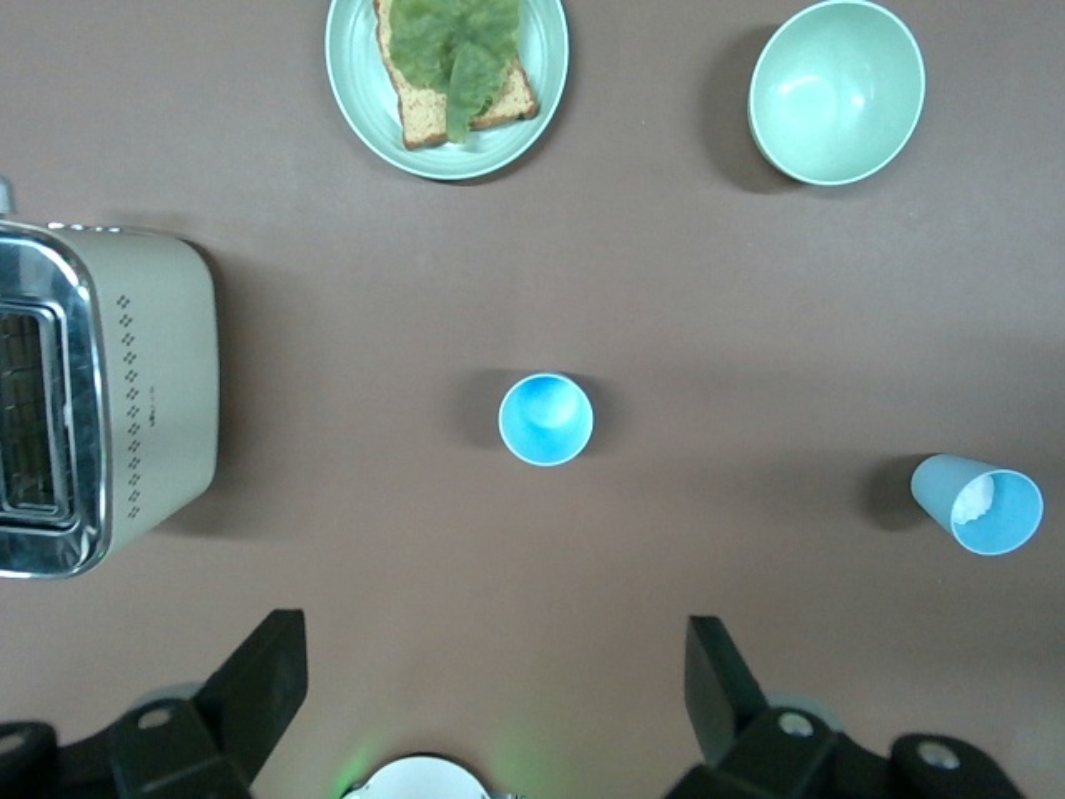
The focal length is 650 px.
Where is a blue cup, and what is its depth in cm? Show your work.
Pixel: (989, 506)
Opposite edges: (963, 546), (986, 463)
Apparent size = sqrt((986 - 963)^2 + (546 - 463)^2) = 86 px
Actual size ≈ 7.7 cm
Depth = focal length * actual size / apparent size = 650 * 7.7 / 86 = 58.2 cm
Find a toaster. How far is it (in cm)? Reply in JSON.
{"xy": [108, 328], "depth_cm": 43.8}
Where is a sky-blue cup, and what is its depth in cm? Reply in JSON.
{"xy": [544, 411], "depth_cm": 60.5}
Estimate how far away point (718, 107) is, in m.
0.553
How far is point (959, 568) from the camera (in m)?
0.643
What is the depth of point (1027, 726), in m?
0.678
